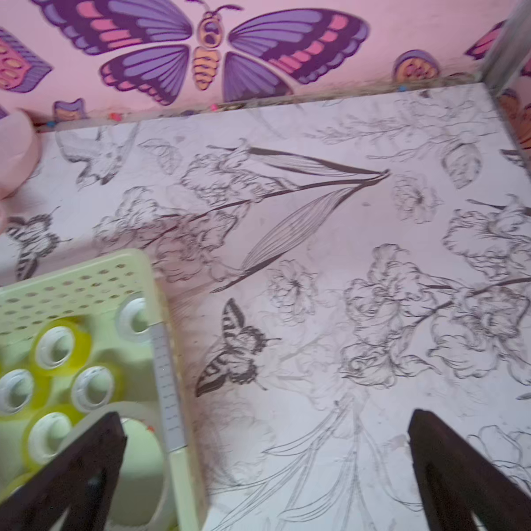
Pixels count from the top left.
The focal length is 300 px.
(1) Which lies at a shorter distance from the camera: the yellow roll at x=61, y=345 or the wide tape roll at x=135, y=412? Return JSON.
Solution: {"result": "wide tape roll"}
